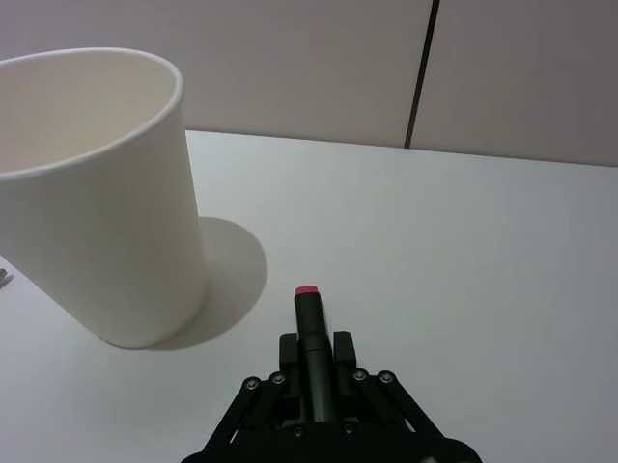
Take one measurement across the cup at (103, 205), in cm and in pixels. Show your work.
Physical size ≈ 13.7 cm
Opposite edges: (103, 48), (103, 340)
Size in the image = 340 - 48 = 292 px
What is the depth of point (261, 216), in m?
0.256
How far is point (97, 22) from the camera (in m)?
0.285
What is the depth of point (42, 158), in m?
0.171
